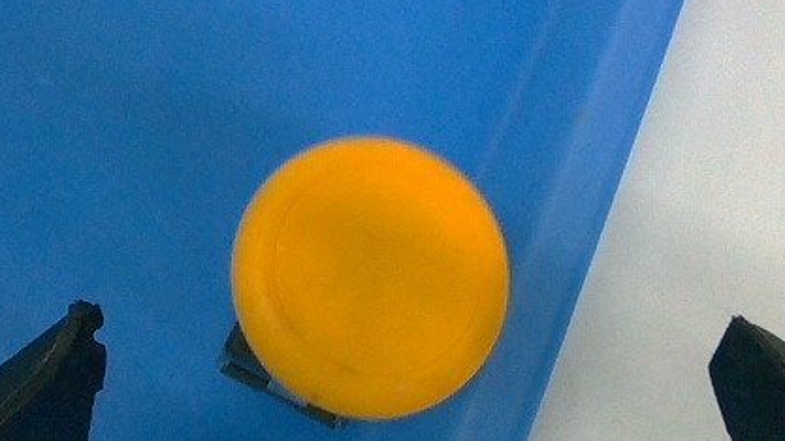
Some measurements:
What would you say the width of the yellow button at (369, 276) is?
A) 3.8 cm
B) 5.6 cm
A
Depth to the yellow button at (369, 276), please.
A) 10.1 cm
B) 4.8 cm
A
